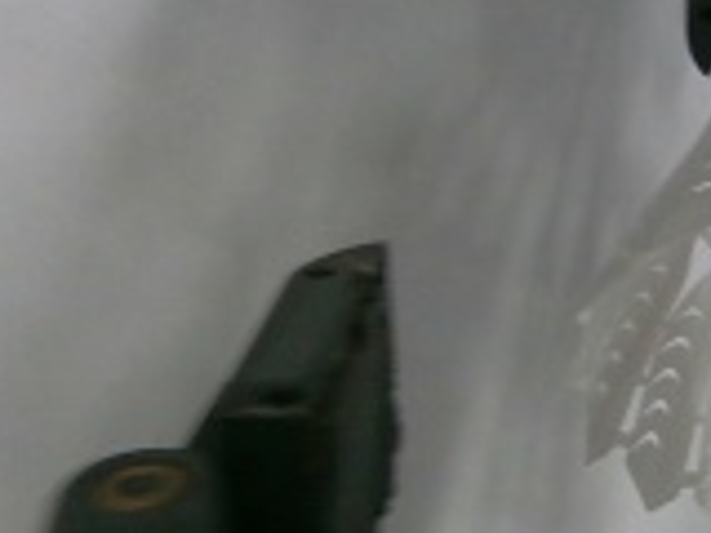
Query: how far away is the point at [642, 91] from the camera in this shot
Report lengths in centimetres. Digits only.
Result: 19.5
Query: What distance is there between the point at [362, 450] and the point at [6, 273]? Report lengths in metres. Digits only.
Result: 0.113
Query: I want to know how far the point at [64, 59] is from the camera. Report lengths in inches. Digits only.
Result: 7.5
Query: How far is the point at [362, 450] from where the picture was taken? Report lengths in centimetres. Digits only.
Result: 8.6
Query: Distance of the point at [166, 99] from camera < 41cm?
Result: Yes
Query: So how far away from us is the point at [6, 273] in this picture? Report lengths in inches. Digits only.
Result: 7.1
